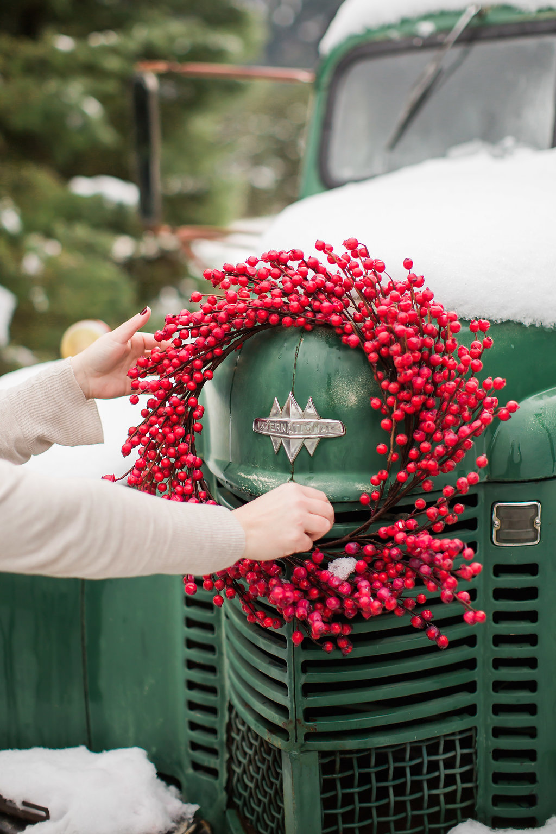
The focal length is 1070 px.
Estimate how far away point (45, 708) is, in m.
1.62
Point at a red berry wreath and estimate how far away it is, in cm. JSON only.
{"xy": [409, 424], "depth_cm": 124.1}
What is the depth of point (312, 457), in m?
1.27
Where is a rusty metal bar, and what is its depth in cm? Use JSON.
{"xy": [227, 71], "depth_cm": 208.7}
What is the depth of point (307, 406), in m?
1.27
